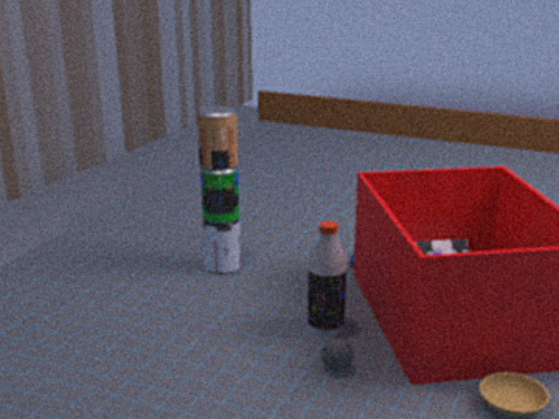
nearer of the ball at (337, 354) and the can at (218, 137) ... the ball
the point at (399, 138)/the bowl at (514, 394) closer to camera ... the bowl at (514, 394)
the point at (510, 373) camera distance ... 1.156 meters
